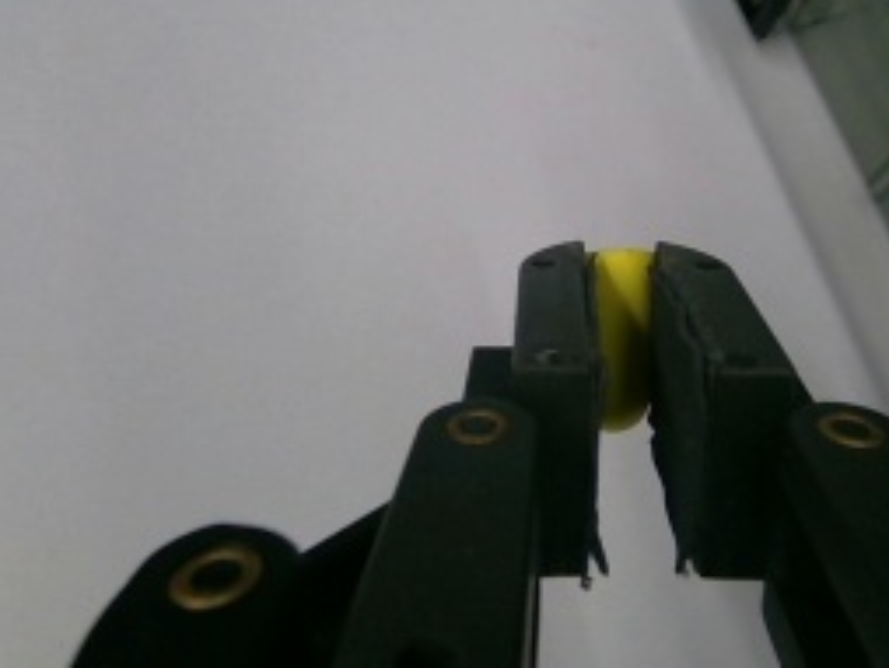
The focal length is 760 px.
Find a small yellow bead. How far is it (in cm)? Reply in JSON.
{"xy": [624, 337], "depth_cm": 8.9}
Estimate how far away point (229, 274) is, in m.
0.178
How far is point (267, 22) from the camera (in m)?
0.200
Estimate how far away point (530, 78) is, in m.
0.192
